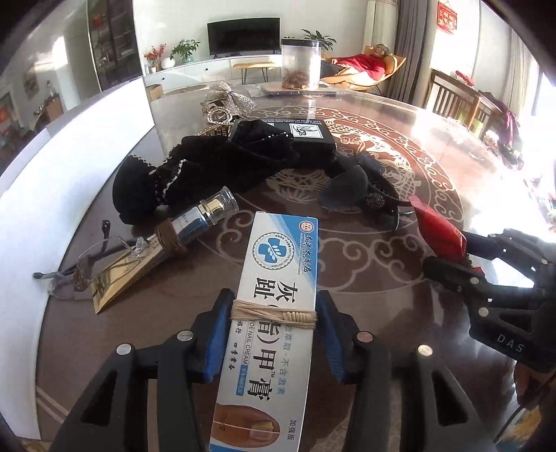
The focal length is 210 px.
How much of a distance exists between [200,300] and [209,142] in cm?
12.4

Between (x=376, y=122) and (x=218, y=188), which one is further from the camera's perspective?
(x=376, y=122)

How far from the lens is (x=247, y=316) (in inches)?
3.91

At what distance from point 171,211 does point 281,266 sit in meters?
0.118

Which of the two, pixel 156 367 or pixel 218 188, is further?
pixel 218 188

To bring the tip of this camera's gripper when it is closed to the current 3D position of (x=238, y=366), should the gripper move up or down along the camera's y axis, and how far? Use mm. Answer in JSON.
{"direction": "down", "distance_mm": 23}

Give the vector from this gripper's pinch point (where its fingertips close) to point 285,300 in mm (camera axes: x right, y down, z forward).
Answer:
(6, -5, -26)

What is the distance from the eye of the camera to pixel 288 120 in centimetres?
20.8

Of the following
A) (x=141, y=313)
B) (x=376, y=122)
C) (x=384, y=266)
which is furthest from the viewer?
(x=376, y=122)

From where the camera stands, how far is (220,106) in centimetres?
23.8

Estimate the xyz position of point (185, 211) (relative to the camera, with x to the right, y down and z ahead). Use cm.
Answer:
(-6.0, -2.0, 13.8)

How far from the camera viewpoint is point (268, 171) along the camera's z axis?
14.3 centimetres

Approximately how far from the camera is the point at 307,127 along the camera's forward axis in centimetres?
19.7

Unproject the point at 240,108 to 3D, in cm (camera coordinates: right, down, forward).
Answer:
(-4.3, -17.5, 24.3)

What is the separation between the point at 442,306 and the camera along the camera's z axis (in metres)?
0.121

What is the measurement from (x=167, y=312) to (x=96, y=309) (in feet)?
0.223

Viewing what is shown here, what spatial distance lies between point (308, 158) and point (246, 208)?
81 mm

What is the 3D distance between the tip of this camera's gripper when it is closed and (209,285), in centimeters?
4.3

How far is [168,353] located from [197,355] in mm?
11

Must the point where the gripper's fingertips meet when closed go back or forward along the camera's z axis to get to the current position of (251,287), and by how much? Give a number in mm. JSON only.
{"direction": "back", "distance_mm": 22}

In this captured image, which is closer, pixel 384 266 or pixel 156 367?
pixel 156 367

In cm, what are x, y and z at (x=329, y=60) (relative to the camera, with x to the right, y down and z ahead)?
(54.4, -173.9, 147.1)

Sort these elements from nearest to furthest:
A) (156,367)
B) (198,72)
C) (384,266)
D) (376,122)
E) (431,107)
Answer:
1. (156,367)
2. (384,266)
3. (376,122)
4. (431,107)
5. (198,72)

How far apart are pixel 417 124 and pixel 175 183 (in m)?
0.482

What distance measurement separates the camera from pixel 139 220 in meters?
0.154

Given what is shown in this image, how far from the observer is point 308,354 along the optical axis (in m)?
0.089

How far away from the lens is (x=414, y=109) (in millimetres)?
423
